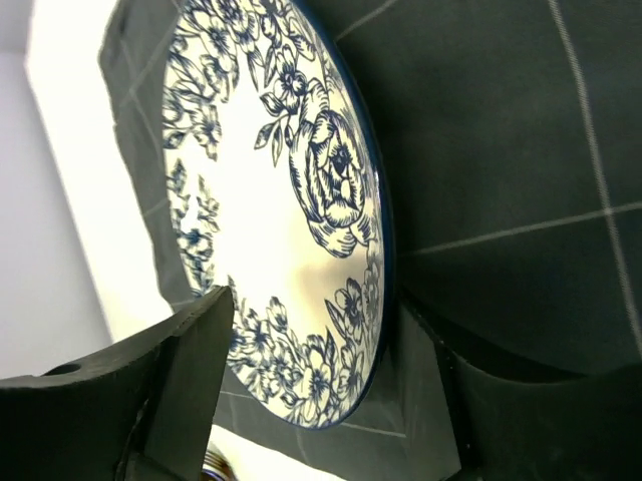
Query: I want to know how far the plate located at (x=272, y=200) is from the camera.
Result: ~20.3 cm
Query: Would you say pixel (x=496, y=459) sits under 10 cm away from the camera? Return a boolean.
Result: True
Query: Of pixel (x=612, y=287) and pixel (x=295, y=43), which has the smaller depth?
Result: Pixel (x=612, y=287)
Query: For the log: distance between the plate located at (x=272, y=200) and the cloth located at (x=502, y=150)?
Result: ~11.6 cm
Query: what depth is the cloth located at (x=502, y=150) at
Result: ~11.8 cm
Query: How far would I have to move to get from pixel (x=343, y=292) to pixel (x=352, y=326) in a straight line?
Result: ~1.5 cm
Query: Find the distance between pixel (x=392, y=183) and the camera.
Result: ~15.0 cm
Query: Is pixel (x=352, y=326) nearer the camera than pixel (x=237, y=162), or is it the reverse?
Result: Pixel (x=352, y=326)
